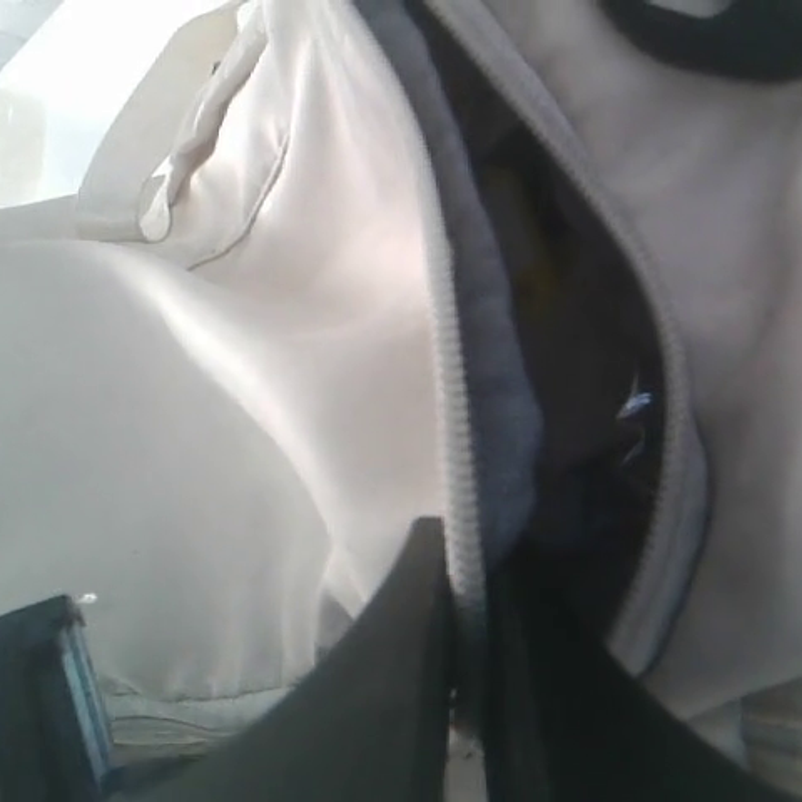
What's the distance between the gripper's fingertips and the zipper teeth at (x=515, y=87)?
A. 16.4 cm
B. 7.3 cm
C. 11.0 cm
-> B. 7.3 cm
